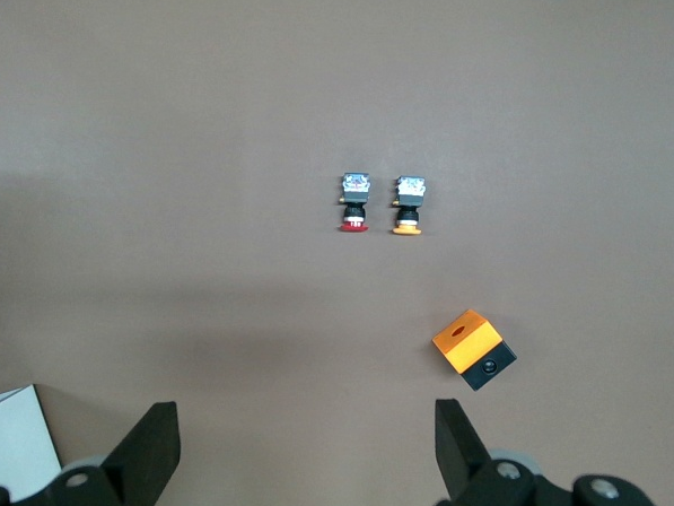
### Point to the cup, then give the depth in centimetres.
Not in this picture

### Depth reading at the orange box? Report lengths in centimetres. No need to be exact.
56 centimetres

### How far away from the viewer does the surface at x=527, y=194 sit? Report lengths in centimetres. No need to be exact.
62 centimetres

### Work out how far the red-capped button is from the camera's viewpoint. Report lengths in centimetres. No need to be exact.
59 centimetres

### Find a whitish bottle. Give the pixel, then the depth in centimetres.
No whitish bottle in this image

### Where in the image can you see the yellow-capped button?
x=409, y=206

